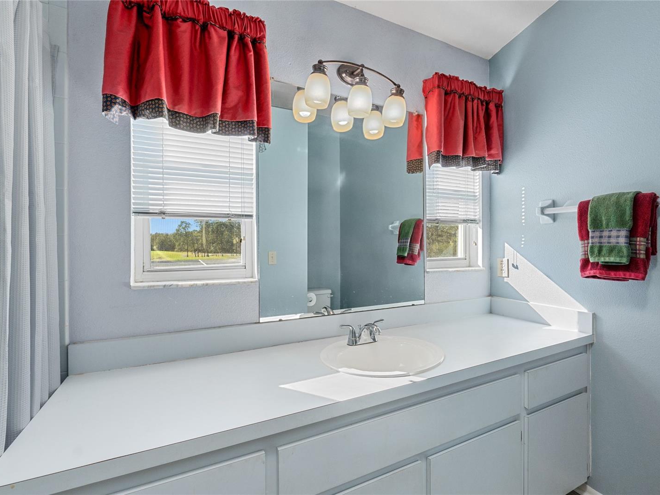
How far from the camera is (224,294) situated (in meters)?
1.46

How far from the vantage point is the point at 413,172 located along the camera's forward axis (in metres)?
2.00

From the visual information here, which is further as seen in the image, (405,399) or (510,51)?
(510,51)

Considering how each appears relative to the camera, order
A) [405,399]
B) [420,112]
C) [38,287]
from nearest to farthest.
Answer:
1. [38,287]
2. [405,399]
3. [420,112]

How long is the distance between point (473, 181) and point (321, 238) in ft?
3.91

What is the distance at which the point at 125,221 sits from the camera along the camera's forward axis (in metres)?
1.31

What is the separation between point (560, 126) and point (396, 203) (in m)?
0.95

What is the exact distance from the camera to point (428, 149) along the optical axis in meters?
1.95

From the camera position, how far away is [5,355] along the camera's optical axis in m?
0.75

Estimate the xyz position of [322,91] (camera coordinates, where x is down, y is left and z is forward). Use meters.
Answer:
(-0.66, 0.03, 1.49)

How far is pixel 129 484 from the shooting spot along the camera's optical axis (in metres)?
0.78

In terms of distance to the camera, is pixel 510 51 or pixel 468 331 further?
pixel 510 51

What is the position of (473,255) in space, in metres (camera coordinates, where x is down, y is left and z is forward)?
(0.05, -0.92, 2.25)

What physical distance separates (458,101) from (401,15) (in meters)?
0.55

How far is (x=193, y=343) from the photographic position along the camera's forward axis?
1.38 m

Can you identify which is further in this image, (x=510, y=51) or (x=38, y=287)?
(x=510, y=51)

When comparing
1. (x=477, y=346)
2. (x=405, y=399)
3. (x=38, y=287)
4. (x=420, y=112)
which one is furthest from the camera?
(x=420, y=112)

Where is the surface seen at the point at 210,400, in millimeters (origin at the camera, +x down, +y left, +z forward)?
(438, 341, 1005)

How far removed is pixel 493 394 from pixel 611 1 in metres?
1.89

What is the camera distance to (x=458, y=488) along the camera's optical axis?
4.16ft

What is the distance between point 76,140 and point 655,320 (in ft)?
7.96

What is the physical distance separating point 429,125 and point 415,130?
0.30 ft

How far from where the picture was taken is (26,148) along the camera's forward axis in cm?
87
